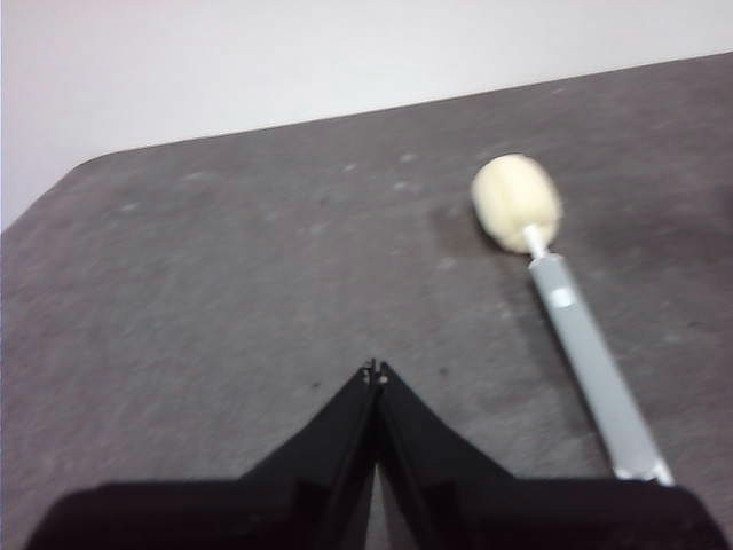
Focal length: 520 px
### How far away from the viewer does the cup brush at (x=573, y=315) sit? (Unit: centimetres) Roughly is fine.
Around 29 centimetres.

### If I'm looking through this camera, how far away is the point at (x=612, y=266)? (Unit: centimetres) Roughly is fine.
The camera is 35 centimetres from the point at (x=612, y=266).

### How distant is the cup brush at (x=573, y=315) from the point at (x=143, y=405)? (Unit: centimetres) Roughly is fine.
About 25 centimetres apart.

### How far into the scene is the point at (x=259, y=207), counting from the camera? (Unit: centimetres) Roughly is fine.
The depth is 51 centimetres.

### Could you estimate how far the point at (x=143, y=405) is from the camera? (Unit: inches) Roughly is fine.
The depth is 12 inches.

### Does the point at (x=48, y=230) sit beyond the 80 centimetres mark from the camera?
No

